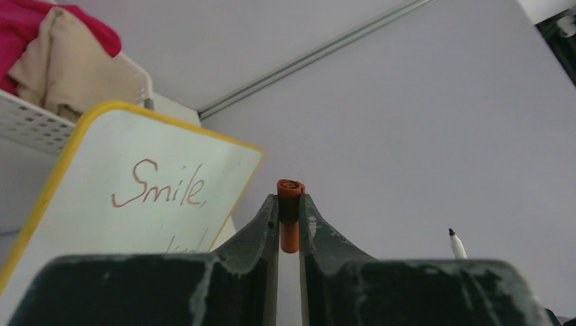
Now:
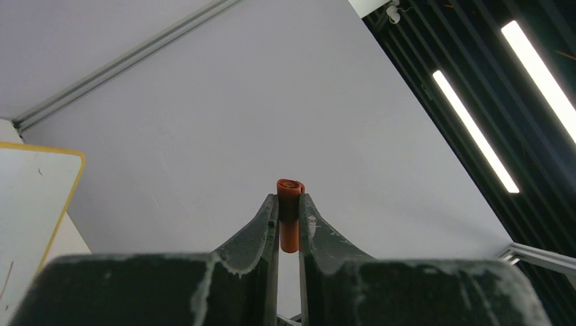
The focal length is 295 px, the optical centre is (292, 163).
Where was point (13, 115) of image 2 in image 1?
[198, 107]
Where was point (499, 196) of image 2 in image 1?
out of view
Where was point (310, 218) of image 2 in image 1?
on the gripper
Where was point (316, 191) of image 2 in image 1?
[452, 221]
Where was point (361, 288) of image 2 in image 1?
on the gripper
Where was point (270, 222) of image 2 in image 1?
on the gripper
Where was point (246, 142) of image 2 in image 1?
[385, 158]
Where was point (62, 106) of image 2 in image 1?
[231, 103]
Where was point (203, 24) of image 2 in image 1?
[361, 38]
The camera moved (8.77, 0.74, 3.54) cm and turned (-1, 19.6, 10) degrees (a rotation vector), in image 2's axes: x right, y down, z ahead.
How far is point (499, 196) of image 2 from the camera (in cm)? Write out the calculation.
Match in image 1: out of view, so can't triangulate
Depth ~ 258.0 cm
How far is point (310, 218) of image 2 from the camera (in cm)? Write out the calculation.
Match in image 1: it moves with the camera, so can't triangulate
Depth ~ 10.8 cm
